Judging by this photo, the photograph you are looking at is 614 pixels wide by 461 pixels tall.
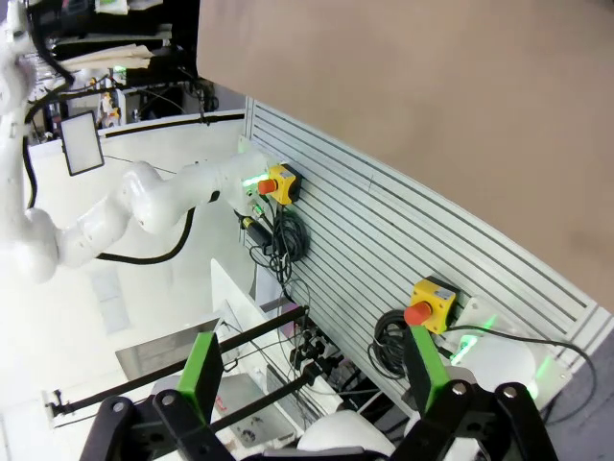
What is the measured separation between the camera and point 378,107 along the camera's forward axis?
18.50 inches

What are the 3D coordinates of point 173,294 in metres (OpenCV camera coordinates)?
(-0.919, 0.406, 2.255)

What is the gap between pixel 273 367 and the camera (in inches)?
41.71

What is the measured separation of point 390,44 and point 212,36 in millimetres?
577

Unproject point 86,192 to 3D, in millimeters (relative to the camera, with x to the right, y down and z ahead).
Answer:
(-883, -172, 1198)

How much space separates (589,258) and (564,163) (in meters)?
0.11

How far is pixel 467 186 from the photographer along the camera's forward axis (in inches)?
15.65

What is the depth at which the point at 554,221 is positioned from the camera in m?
0.32

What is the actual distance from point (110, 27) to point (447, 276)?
1890 millimetres

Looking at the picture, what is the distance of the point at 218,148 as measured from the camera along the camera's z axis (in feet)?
4.49

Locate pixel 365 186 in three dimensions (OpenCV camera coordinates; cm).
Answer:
(12.3, -10.3, 72.3)

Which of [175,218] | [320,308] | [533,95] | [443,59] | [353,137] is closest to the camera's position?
[533,95]

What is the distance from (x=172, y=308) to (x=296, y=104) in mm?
2066

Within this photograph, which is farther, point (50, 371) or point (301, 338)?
point (50, 371)

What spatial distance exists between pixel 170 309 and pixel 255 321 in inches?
57.32

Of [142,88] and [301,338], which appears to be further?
[142,88]

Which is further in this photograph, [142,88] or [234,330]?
[142,88]

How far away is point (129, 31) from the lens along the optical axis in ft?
4.76

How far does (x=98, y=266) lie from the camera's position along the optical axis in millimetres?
1817

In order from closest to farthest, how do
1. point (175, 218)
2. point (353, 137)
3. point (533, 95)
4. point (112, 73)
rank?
point (533, 95)
point (353, 137)
point (175, 218)
point (112, 73)

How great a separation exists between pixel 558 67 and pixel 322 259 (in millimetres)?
735

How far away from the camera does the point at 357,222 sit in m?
0.78

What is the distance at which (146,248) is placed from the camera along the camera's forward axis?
6.512 ft
